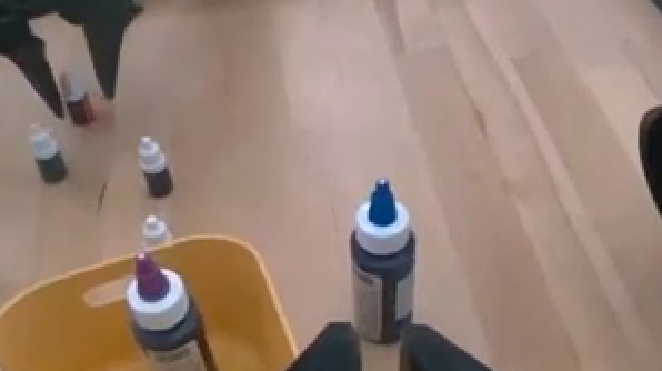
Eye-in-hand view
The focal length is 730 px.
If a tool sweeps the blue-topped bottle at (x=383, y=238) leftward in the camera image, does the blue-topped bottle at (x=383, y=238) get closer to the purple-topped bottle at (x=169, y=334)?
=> yes
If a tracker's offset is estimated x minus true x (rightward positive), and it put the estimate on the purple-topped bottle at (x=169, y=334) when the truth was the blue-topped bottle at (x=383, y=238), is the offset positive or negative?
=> negative
